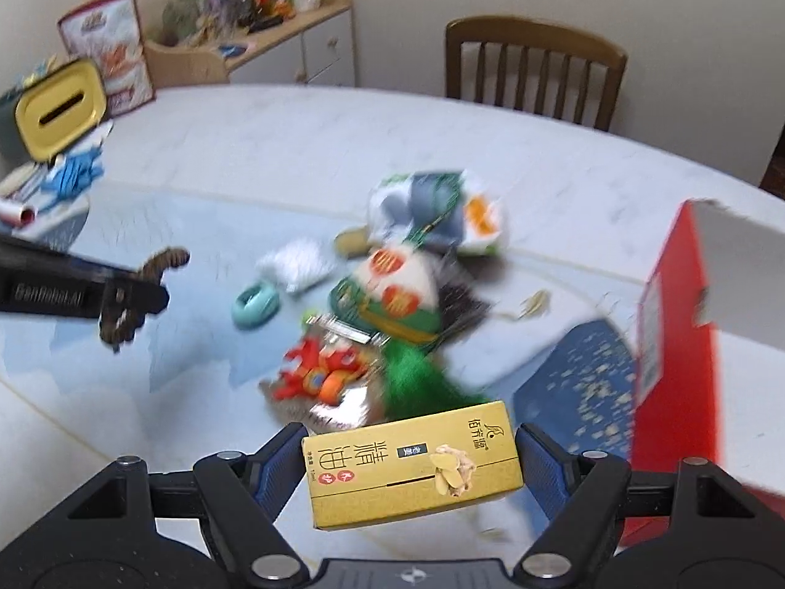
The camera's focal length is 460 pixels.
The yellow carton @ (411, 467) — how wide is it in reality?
2.8 centimeters or so.
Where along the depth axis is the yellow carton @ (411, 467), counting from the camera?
12.8 centimeters or so.
